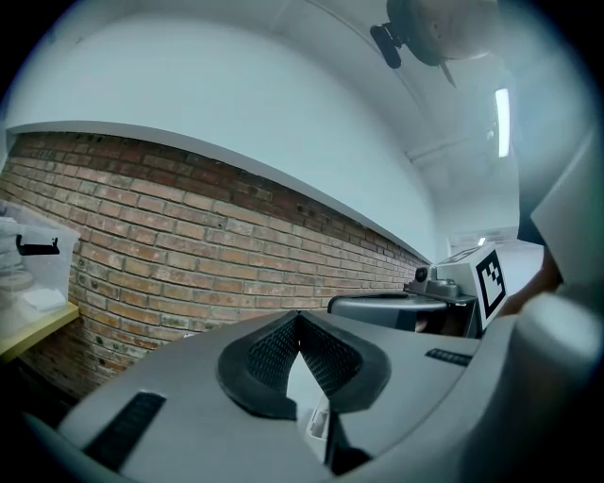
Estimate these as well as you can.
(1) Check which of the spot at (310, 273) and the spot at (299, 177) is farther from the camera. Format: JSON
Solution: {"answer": "spot at (310, 273)"}
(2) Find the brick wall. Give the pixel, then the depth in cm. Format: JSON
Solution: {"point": [189, 245], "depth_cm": 44}
